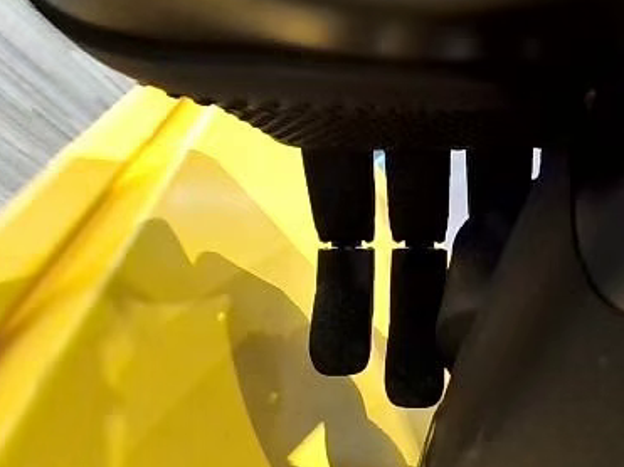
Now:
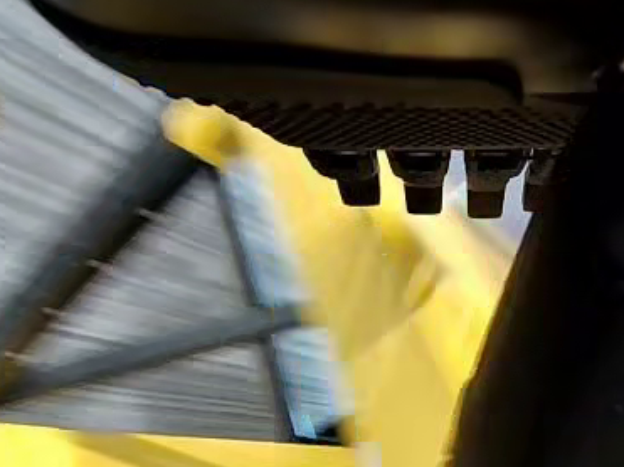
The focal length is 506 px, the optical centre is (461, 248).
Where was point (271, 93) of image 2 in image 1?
on the gripper
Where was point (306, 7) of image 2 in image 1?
on the gripper
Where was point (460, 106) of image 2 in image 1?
on the gripper
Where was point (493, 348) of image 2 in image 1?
on the gripper
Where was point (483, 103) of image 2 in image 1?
on the gripper
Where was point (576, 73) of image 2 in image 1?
on the gripper
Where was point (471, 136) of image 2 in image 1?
on the gripper
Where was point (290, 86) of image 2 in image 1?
on the gripper
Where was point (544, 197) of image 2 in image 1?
on the gripper
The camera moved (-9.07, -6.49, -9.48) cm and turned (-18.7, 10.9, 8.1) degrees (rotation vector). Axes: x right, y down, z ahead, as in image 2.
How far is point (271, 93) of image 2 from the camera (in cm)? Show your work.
In image 1: it moves with the camera, so can't triangulate
Depth by eye ≈ 6.2 cm
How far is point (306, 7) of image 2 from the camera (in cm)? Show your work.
In image 1: it moves with the camera, so can't triangulate
Depth by eye ≈ 5.0 cm
